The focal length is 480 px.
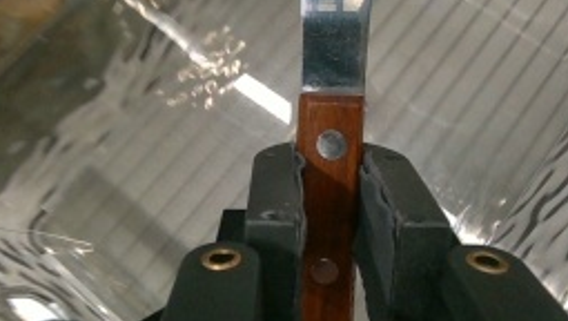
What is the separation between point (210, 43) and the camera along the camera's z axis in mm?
211

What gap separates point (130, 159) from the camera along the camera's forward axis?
200 mm

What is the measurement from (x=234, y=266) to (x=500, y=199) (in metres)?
0.159

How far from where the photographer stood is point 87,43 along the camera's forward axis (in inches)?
6.27

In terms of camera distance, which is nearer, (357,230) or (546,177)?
(357,230)

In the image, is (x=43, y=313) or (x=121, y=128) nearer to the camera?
(x=43, y=313)

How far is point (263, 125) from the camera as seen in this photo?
20.3 cm

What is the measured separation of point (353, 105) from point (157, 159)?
0.421ft

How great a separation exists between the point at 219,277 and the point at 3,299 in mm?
95

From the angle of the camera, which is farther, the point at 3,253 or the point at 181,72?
the point at 181,72

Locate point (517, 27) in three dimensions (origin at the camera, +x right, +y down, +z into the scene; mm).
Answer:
(104, -59, 214)

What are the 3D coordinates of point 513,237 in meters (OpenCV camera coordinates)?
(0.083, 0.028, 0.177)

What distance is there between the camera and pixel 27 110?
0.150m

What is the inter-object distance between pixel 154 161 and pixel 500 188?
5.57 inches

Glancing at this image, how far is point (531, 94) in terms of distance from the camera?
20.6 cm

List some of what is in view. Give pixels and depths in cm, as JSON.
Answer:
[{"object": "knife", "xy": [339, 14], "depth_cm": 8.7}]

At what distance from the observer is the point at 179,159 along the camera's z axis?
200mm

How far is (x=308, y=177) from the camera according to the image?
0.304 ft
